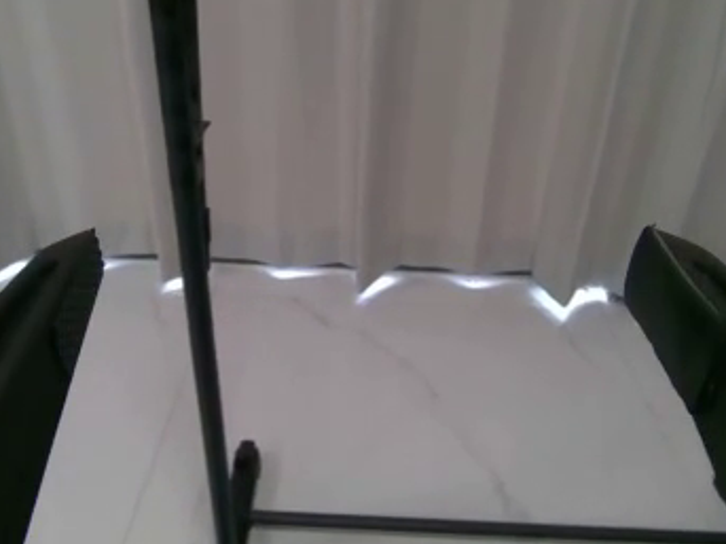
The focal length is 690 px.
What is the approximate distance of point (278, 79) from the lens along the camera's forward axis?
1.281 m

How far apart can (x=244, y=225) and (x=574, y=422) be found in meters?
0.759

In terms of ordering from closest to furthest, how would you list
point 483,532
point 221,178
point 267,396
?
point 483,532
point 267,396
point 221,178

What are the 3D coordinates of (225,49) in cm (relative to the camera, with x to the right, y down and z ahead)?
(-25.7, -41.5, 125.7)

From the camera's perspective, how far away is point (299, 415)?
1136 millimetres

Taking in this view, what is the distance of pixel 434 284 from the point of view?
1.481 metres

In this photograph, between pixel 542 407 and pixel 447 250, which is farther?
pixel 447 250

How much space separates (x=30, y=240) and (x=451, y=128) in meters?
0.942

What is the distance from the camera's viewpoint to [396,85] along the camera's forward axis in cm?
128.1

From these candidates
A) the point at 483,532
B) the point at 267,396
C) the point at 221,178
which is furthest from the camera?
the point at 221,178

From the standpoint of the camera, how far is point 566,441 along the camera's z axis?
3.685 ft

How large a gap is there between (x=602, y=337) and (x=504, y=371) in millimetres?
232

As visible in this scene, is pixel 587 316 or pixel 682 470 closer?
pixel 682 470

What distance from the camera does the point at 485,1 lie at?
3.933 ft

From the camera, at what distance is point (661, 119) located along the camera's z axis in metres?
1.267

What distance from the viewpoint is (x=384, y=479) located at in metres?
1.033

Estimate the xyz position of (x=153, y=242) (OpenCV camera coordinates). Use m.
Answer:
(-0.462, -0.065, 1.480)

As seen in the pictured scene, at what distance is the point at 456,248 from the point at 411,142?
0.843ft

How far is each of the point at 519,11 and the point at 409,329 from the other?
61.0 cm

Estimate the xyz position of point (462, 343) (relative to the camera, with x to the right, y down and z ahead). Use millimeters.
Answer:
(188, 137, 1324)

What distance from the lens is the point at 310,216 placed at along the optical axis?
1.442 meters

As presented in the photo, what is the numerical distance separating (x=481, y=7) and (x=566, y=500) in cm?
81.9
